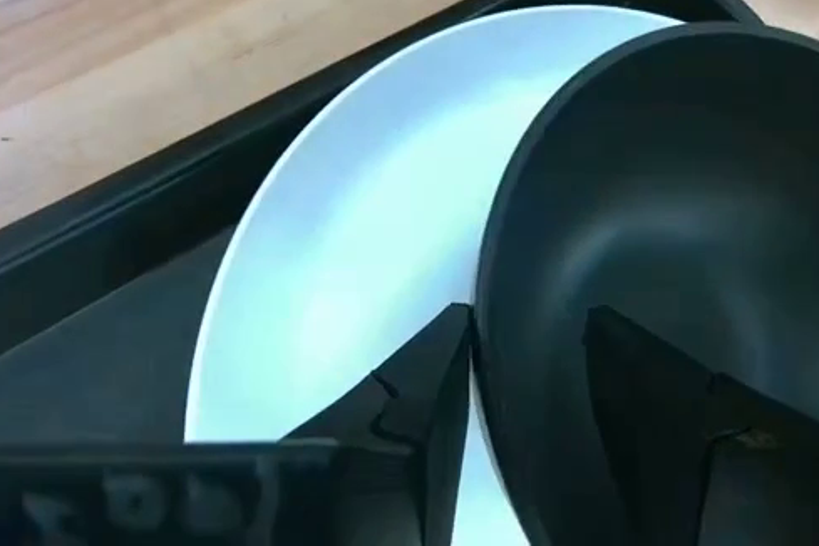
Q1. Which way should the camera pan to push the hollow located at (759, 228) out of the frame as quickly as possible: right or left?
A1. left

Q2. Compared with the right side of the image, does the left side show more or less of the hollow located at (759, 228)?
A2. less

